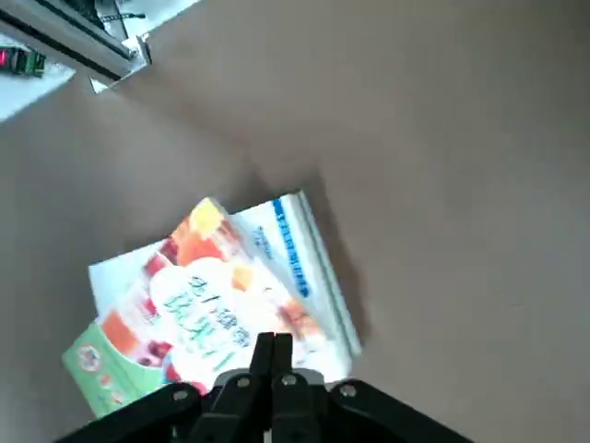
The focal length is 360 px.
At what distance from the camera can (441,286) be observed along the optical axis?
0.332m

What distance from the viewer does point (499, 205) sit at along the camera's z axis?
32.0 centimetres

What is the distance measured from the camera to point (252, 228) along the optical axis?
0.334 m

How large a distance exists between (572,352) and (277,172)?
1.026 ft

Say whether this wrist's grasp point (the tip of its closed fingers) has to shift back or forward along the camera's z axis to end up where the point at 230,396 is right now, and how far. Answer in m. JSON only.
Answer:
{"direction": "back", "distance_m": 0.055}

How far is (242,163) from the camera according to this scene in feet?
1.258

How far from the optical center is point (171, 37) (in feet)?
1.340

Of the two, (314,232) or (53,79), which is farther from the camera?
(53,79)

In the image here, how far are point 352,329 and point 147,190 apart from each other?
0.276 m

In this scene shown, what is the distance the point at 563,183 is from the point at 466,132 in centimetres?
9.2

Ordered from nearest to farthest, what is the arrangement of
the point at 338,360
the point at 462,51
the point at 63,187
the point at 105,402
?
1. the point at 338,360
2. the point at 462,51
3. the point at 105,402
4. the point at 63,187

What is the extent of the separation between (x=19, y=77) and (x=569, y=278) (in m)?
0.678

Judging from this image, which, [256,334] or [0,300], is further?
[0,300]

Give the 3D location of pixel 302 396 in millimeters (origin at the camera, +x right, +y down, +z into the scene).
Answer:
(2, 49, 100)

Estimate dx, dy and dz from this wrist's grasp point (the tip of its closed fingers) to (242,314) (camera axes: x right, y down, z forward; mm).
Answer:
(-40, 29, 172)

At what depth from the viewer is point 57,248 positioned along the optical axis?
0.445m

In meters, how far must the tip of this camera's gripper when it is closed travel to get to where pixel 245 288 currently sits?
0.175

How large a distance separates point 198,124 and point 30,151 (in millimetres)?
243

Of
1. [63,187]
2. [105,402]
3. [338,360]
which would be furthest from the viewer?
[63,187]

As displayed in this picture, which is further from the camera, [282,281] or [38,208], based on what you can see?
[38,208]

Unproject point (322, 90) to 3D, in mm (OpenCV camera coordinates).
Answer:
(26, -134, 362)

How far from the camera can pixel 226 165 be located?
388 millimetres

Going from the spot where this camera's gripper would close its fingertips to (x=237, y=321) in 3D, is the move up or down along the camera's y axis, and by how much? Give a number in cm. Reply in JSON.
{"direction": "down", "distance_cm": 3.6}

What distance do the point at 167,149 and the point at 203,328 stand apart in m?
0.205

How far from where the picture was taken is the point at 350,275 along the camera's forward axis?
35.3cm

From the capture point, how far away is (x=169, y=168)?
406mm

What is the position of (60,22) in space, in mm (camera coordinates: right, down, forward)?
(-219, -186, 329)
